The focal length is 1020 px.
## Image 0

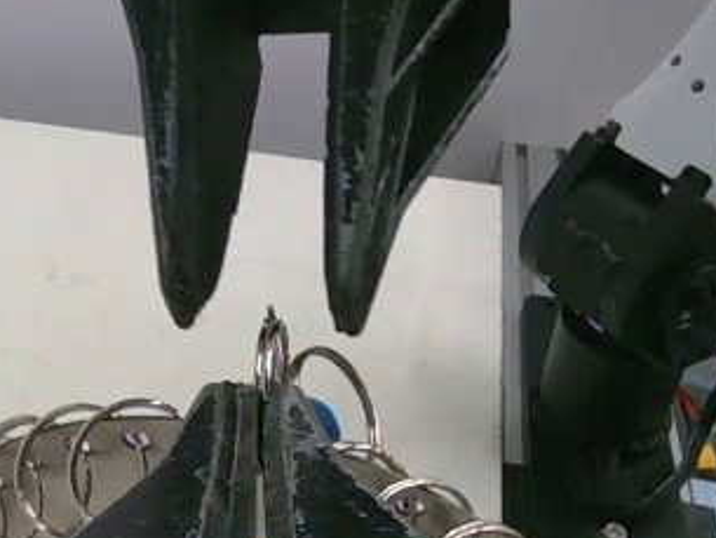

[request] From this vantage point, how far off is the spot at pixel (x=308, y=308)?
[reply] 58.3 cm
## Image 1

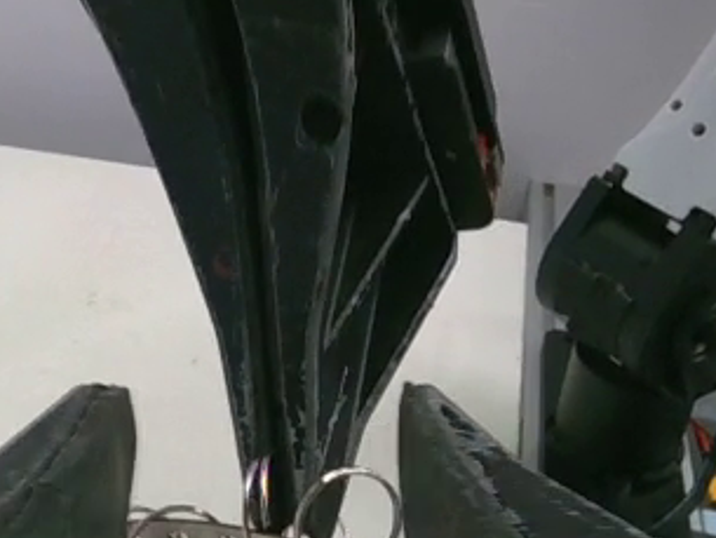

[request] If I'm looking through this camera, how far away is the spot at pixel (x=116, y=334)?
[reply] 60.5 cm
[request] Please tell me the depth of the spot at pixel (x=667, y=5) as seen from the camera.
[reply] 74.3 cm
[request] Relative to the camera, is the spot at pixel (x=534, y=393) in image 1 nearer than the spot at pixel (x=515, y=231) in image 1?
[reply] yes
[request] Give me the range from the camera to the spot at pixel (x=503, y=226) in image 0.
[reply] 69.0 cm
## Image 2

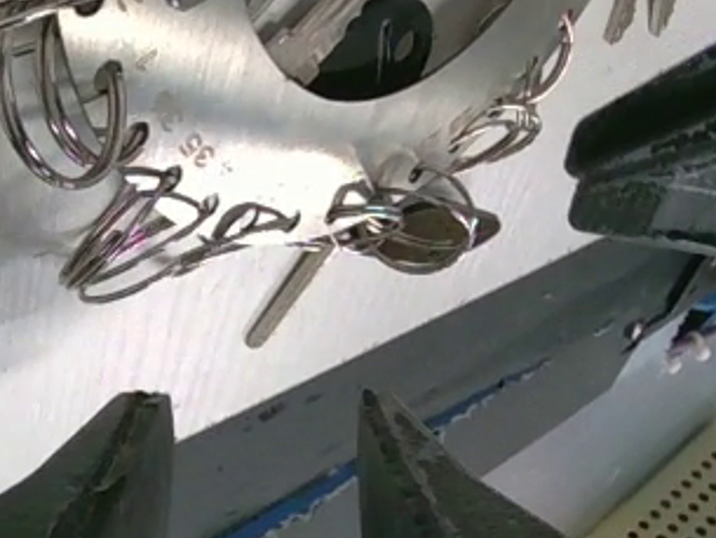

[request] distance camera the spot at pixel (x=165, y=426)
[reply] 12.8 cm
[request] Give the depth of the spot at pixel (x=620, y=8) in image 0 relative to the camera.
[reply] 73.2 cm
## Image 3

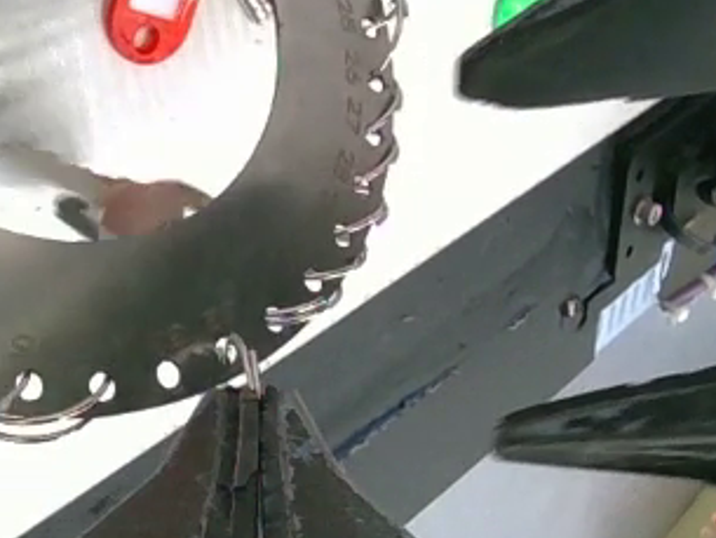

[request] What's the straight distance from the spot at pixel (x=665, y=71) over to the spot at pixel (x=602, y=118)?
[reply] 27.3 cm
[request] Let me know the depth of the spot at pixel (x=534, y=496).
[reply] 54.4 cm
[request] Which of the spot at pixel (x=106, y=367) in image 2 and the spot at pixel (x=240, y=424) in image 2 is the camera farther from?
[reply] the spot at pixel (x=240, y=424) in image 2
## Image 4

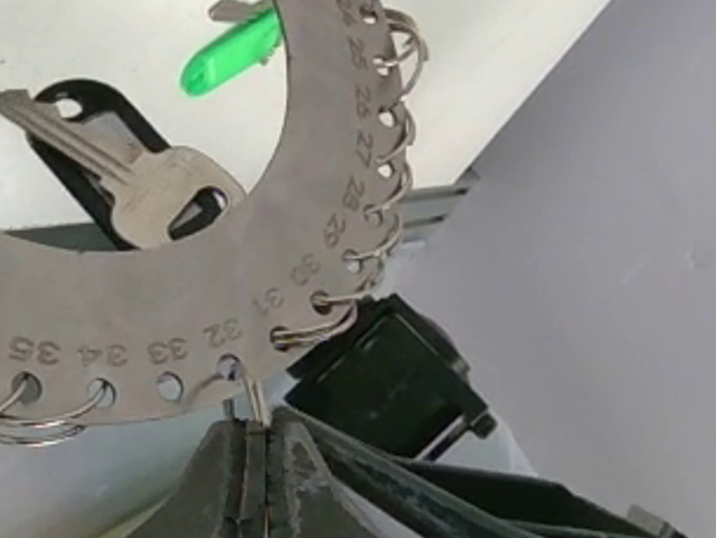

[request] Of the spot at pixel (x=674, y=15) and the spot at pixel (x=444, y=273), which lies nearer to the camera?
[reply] the spot at pixel (x=674, y=15)
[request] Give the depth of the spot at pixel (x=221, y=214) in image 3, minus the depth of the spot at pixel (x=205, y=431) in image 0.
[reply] 6.0 cm
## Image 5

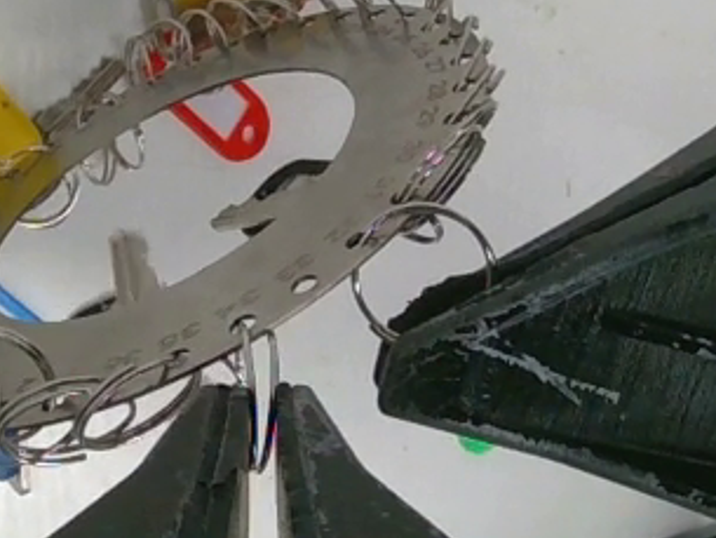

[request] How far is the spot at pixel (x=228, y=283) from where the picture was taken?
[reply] 17.2 cm
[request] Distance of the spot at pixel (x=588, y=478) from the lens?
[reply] 46.0 cm
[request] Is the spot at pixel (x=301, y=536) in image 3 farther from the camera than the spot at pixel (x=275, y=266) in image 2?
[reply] no
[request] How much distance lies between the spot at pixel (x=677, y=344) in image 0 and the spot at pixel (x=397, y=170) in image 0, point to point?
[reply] 29.7 cm
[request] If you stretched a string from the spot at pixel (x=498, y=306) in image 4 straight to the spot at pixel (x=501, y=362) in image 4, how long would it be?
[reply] 4.7 cm
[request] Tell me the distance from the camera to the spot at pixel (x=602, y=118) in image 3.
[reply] 43.8 cm
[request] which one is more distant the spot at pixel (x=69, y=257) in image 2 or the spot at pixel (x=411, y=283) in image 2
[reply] the spot at pixel (x=411, y=283) in image 2
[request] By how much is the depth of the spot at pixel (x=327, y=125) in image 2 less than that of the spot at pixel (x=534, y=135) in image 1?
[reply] 62.6 cm
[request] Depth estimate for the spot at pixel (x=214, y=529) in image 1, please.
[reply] 20.8 cm
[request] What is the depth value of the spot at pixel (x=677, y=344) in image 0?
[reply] 44.2 cm
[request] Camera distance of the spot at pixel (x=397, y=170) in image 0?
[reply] 17.8 cm
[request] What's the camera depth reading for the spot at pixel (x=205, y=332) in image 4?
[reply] 16.9 cm
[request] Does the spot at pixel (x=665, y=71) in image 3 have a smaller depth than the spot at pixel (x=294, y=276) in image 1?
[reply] yes
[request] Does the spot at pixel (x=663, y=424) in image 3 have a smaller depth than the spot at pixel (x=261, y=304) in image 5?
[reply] yes
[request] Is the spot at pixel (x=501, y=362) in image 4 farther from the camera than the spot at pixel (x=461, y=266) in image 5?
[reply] yes
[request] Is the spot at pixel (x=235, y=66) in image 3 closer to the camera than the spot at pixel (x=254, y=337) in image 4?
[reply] no
